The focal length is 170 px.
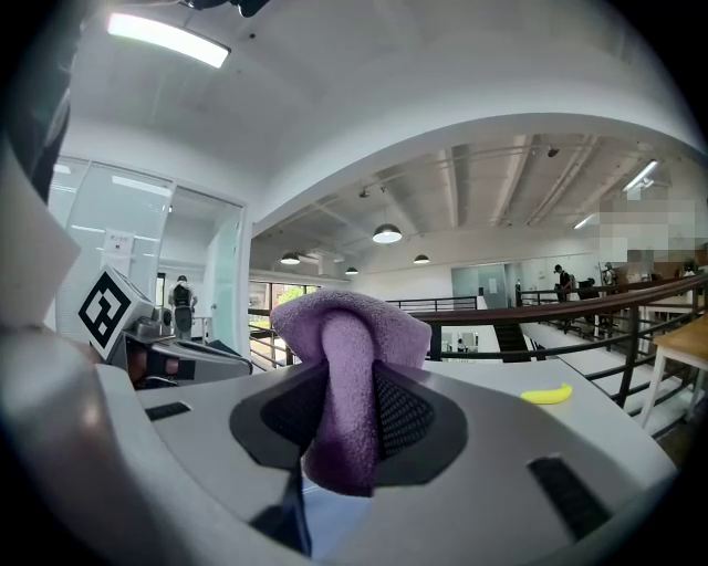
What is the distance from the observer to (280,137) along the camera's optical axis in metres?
1.822

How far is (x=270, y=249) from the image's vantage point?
16.883 feet

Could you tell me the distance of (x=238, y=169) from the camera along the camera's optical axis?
182.2 centimetres

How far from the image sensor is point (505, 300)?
15.611ft

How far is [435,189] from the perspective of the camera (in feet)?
12.323

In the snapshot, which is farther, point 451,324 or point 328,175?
point 328,175

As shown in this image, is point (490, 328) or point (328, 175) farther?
point (490, 328)

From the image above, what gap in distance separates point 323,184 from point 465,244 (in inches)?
237.92

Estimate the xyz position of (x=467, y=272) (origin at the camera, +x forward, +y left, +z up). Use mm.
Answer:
(5607, -4290, 262)

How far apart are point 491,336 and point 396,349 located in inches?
167.05

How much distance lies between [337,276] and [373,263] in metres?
1.646

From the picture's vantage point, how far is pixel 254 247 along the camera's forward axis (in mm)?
4745

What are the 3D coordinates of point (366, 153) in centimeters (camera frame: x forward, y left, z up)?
(116.8, -10.4, 103.1)

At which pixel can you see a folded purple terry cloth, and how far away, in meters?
(352, 386), 0.092 meters

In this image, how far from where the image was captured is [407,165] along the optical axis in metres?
2.936

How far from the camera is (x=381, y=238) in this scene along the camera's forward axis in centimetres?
301.2

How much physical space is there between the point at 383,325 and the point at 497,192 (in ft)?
19.024
